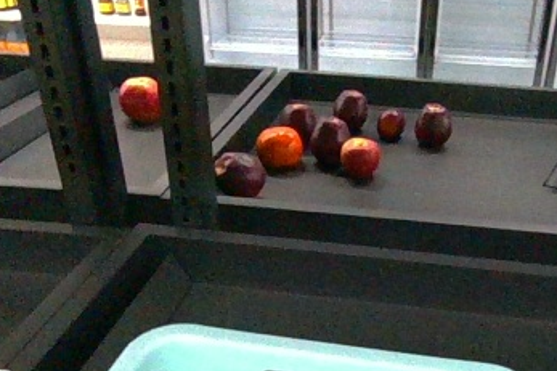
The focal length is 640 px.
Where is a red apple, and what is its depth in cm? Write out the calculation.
Location: (360, 153)
Edge pixels: (355, 178), (363, 139)
Apparent size = sqrt((363 - 355)^2 + (178 - 139)^2) = 40 px
True size: about 7.4 cm
Distance = focal length * true size / apparent size = 640 * 7.4 / 40 = 118.4 cm
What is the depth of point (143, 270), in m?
0.822
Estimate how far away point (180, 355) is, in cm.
46.4
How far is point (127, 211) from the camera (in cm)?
96.6
